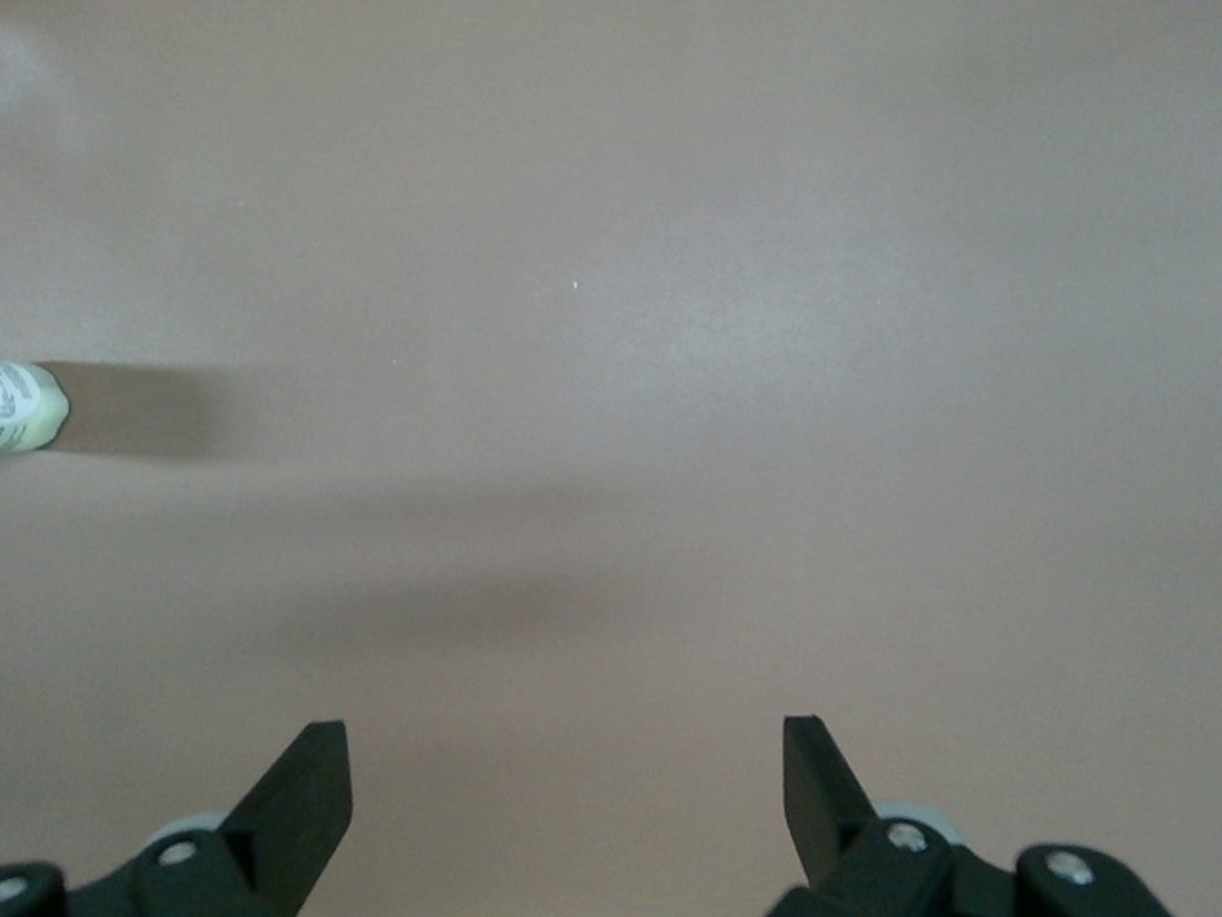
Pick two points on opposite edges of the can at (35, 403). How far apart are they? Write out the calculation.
Real size ≈ 6.8 cm
Edges: (35, 365), (35, 449)
Size in the image = 449 − 365 = 84 px
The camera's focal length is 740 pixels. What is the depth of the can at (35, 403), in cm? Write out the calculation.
Depth = focal length × real size ÷ size in the image = 740 × 6.8 ÷ 84 = 59.9 cm
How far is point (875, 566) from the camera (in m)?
0.620
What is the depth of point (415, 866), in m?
0.645
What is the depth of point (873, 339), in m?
0.603
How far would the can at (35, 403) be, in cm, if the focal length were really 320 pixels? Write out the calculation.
Depth = focal length × real size ÷ size in the image = 320 × 6.8 ÷ 84 = 25.9 cm
